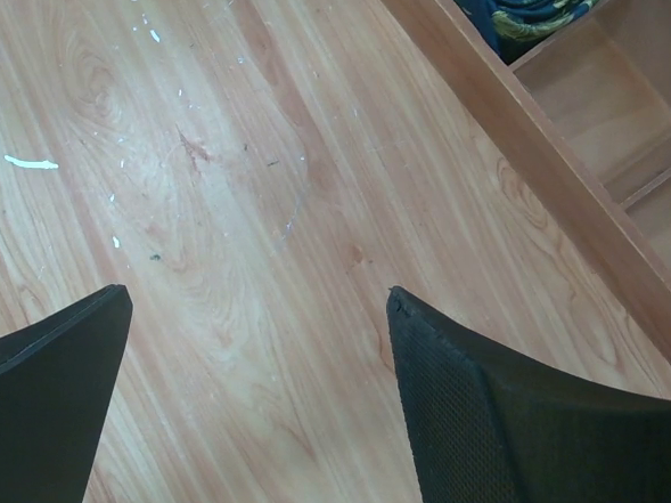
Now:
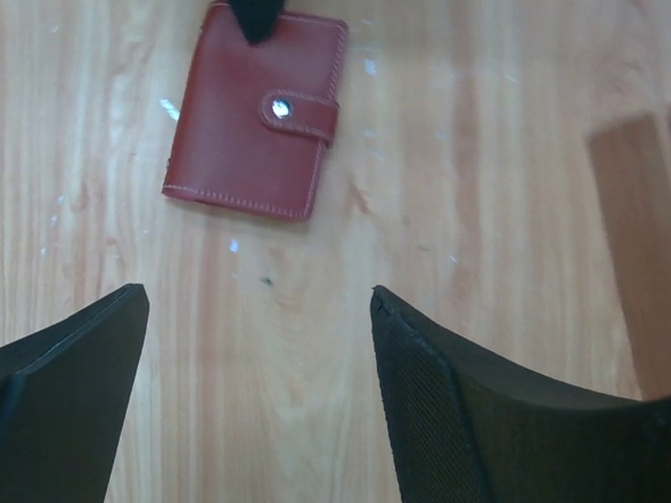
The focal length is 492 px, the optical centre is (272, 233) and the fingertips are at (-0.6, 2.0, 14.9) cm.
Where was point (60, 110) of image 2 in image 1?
out of view
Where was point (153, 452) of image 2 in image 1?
[131, 432]
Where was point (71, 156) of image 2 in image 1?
out of view
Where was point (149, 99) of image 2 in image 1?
out of view
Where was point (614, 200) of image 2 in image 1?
[415, 31]
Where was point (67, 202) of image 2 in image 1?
out of view
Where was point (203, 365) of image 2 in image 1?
[137, 348]
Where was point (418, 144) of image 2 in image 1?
[225, 76]
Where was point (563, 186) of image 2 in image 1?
[370, 43]
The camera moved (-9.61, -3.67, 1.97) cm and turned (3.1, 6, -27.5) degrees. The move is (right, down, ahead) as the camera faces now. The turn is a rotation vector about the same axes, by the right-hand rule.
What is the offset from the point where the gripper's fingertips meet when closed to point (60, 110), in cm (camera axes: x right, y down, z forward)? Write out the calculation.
Match in image 1: out of view, so can't triangulate
Estimated depth ≈ 25.7 cm
Right of the camera = (x − centre x) × depth / focal length = (60 − 272) × 25.7 / 492 = -11.1 cm
Down from the camera = (y − centre y) × depth / focal length = (110 − 233) × 25.7 / 492 = -6.4 cm
From the fingertips = (right, down, depth) − fingertips = (-11.1, -6.4, 25.7) − (-0.6, 2.0, 14.9) = (-10.5, -8.4, 10.8) cm
Is that point where the fingertips would close? no
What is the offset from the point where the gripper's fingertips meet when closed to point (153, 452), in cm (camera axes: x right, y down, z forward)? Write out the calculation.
Match in image 1: (131, 432)
Lens distortion: small
Without the rotation = (131, 432) rotated by (-3.1, -6, 27.5) degrees = (-17, 366)
Parallax in x = -17 − 153 = -170 px
Pixels from centre = -17 − 272 = -289 px
Depth = (focal length × move right − pixels from centre × move ahead) / parallax = (492 × (-9.61) − (-289) × 1.97) / (-170) = (-4728.12 − (-569.33)) / (-170) = -4158.79 / (-170) = 24.5 cm
Right of the camera = (x − centre x) × depth / focal length = (153 − 272) × 24.5 / 492 = -5.9 cm
Down from the camera = (y − centre y) × depth / focal length = (452 − 233) × 24.5 / 492 = 10.9 cm
From the fingertips = (right, down, depth) − fingertips = (-5.9, 10.9, 24.5) − (-0.6, 2.0, 14.9) = (-5.3, 8.9, 9.6) cm
Is that point where the fingertips would close? no
